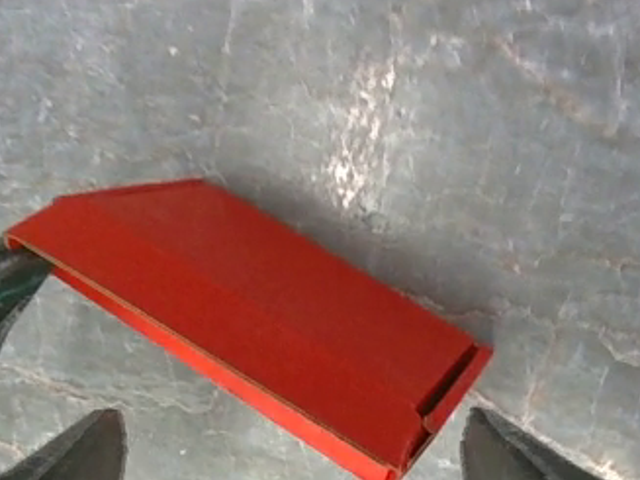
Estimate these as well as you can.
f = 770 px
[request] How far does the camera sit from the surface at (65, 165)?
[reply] ~12.8 in
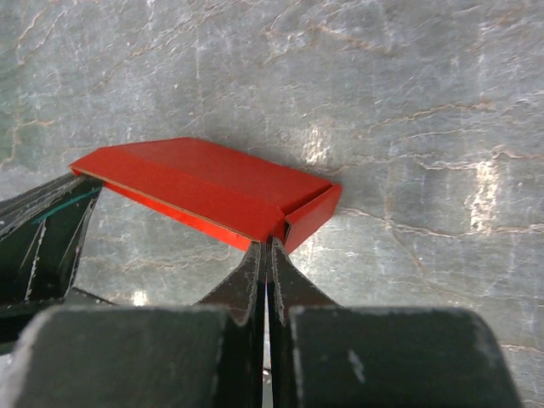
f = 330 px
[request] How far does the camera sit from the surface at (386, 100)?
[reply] ~7.7 in
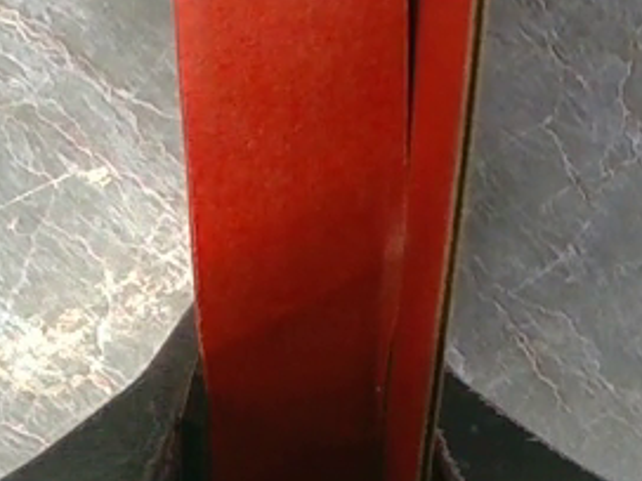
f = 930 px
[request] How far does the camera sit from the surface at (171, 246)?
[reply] ~7.2 in
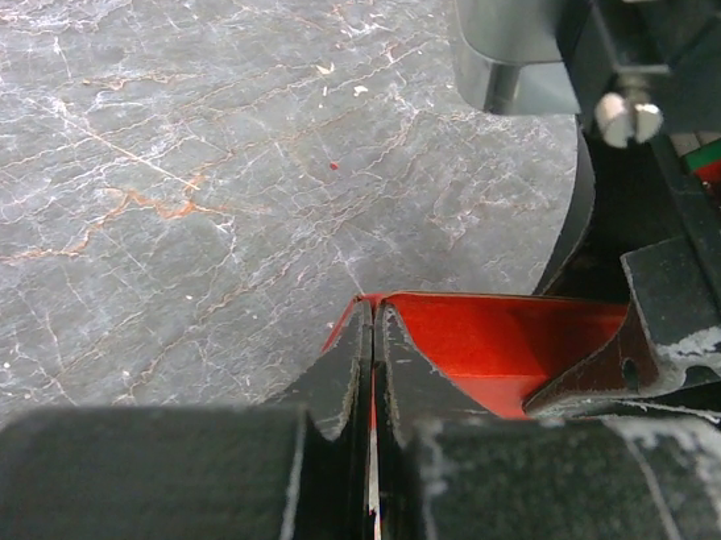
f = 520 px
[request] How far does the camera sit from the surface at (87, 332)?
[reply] ~8.3 in
